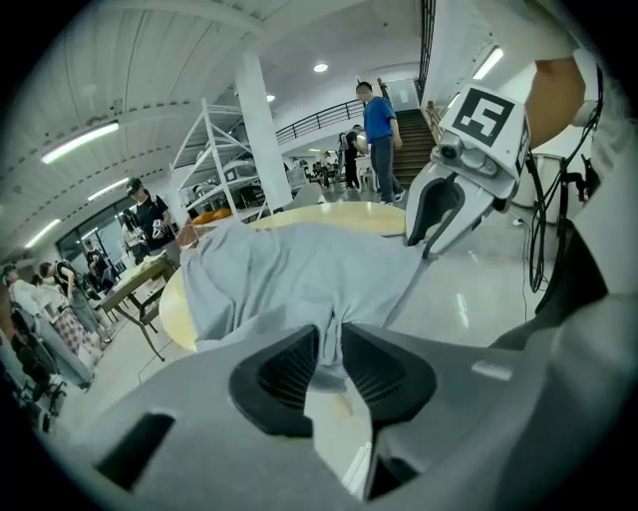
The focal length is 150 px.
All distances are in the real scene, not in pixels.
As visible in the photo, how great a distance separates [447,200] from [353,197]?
10.323ft

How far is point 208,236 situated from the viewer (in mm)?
347

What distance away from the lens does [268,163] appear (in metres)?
1.546

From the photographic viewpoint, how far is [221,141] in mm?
1387

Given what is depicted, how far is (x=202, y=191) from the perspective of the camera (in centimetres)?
197.7

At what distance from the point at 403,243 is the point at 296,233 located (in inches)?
6.61

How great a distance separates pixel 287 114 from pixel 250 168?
23.489 feet

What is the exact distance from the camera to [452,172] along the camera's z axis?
13.2 cm

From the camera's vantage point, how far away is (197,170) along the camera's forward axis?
5.128ft

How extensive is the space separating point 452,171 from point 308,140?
7.999 meters

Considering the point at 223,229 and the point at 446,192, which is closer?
the point at 446,192

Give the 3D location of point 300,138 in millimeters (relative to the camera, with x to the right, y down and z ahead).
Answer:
(-1172, -5545, 6270)

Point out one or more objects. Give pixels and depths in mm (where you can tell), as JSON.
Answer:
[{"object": "white rack", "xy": [215, 149], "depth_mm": 1154}, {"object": "pillar", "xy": [266, 131], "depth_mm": 1406}, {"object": "cloth", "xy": [299, 269]}]

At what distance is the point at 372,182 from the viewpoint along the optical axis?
297.2 cm

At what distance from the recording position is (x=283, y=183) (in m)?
1.715

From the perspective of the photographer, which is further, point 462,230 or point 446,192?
point 446,192

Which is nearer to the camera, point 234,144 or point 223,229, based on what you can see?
point 223,229

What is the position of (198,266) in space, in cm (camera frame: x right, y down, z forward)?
(-23.9, 2.9, 23.7)
